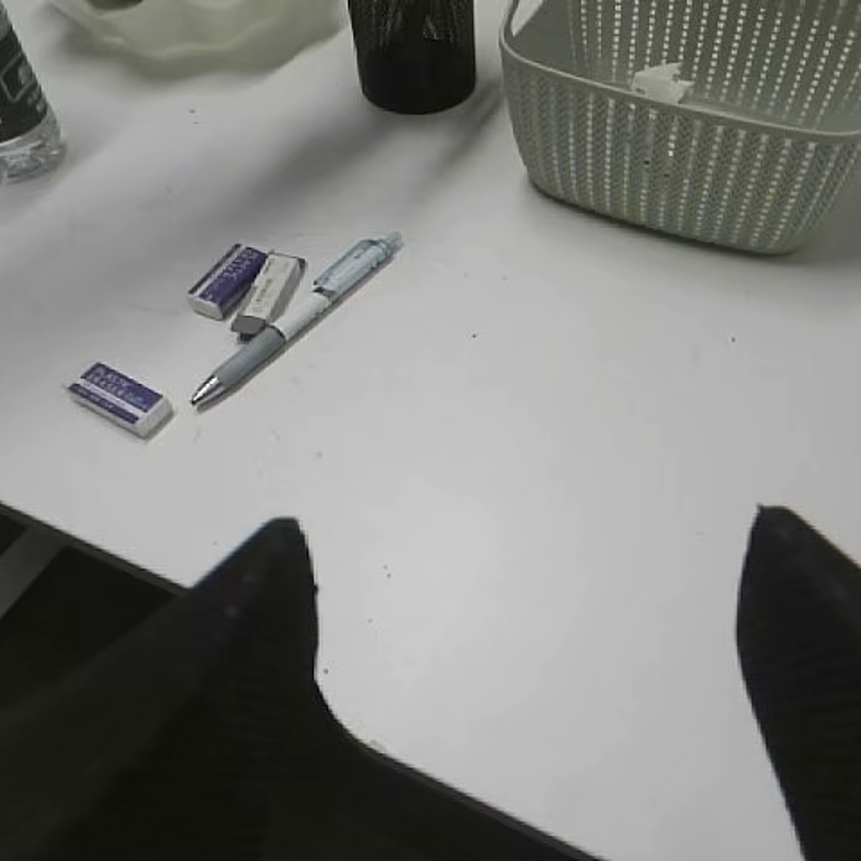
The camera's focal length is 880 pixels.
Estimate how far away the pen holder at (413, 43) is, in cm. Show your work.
Actual size ≈ 7.3 cm
Edges: (357, 57), (474, 57)
Apparent size = 474 − 357 = 117 px
Distance = focal length × actual size / apparent size = 880 × 7.3 / 117 = 54.9 cm
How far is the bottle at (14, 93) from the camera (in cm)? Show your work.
Actual size ≈ 8.1 cm
Edges: (14, 34), (14, 182)
Apparent size = 182 − 34 = 148 px
Distance = focal length × actual size / apparent size = 880 × 8.1 / 148 = 48.2 cm
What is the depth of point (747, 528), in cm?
37.9
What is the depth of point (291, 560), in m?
0.107
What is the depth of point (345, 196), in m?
0.512
